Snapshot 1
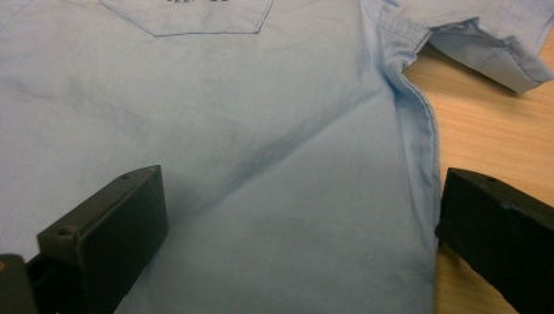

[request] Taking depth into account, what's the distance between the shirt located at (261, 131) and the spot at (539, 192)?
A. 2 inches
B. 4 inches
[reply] B. 4 inches
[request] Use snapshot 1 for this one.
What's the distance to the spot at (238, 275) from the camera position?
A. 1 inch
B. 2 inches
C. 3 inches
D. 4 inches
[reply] C. 3 inches
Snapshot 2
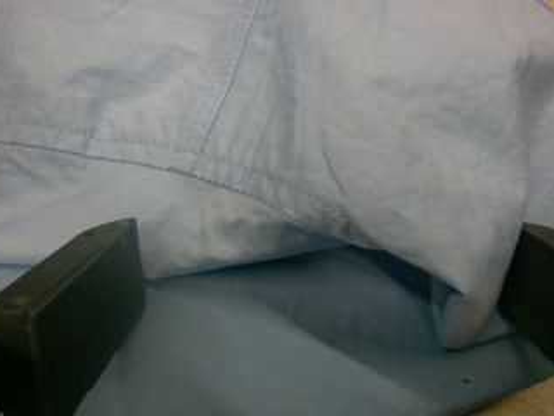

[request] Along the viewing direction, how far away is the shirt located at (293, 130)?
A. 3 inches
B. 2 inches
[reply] A. 3 inches
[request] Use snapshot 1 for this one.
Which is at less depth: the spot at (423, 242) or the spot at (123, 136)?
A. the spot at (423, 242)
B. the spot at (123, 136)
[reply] A. the spot at (423, 242)
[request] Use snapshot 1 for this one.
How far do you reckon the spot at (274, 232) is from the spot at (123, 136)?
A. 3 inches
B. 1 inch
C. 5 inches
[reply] A. 3 inches
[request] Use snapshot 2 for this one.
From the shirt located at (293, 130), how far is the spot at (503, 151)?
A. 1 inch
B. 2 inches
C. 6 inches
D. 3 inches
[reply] B. 2 inches
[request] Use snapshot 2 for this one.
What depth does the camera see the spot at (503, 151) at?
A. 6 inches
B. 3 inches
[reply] B. 3 inches
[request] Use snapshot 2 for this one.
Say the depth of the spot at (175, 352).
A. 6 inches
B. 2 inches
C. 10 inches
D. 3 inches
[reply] D. 3 inches
